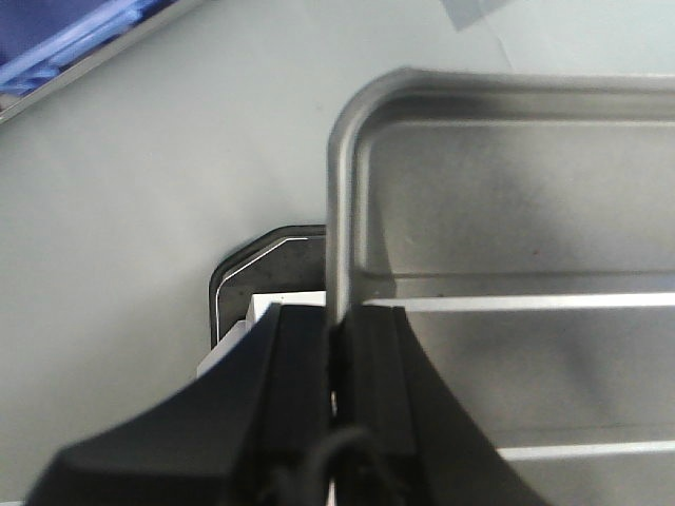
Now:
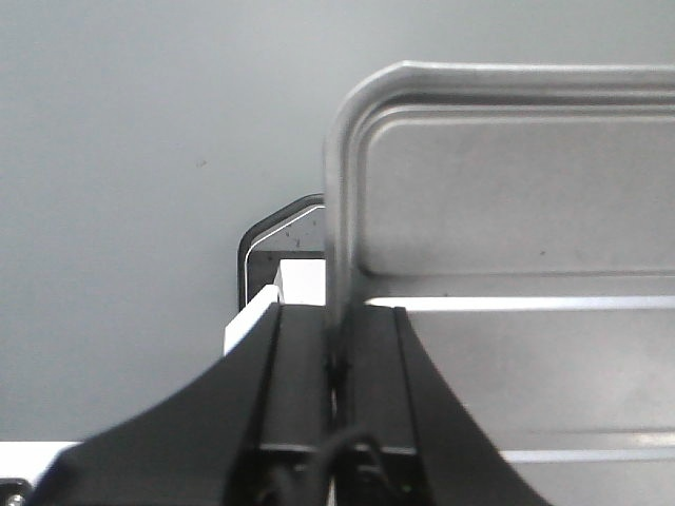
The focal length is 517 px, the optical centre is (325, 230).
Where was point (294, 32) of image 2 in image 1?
[251, 74]
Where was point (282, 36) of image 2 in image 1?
[239, 79]
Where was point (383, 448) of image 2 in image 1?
moved
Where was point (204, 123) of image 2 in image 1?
[165, 165]
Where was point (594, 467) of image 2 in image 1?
hidden
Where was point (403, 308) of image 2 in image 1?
moved
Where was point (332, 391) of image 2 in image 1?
on the gripper
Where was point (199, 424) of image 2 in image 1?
on the gripper
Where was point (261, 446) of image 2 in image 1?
on the gripper
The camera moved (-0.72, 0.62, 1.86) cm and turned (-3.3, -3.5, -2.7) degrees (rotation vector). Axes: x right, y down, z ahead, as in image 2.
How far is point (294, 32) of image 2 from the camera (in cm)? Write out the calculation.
Same point in image 1: (251, 74)
Lens distortion: small
With the camera's turn undone = (251, 74) rotated by (3.3, 3.5, 2.7) degrees = (290, 39)
Disparity in y = 39 - 32 = 7 px, too small to triangulate
Depth by eye ~ 90.6 cm
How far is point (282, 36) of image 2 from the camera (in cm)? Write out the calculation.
Same point in image 1: (239, 79)
Lens distortion: small
With the camera's turn undone = (239, 79) rotated by (3.3, 3.5, 2.7) degrees = (278, 44)
Disparity in y = 44 - 36 = 8 px, too small to triangulate
Depth by eye ~ 90.3 cm
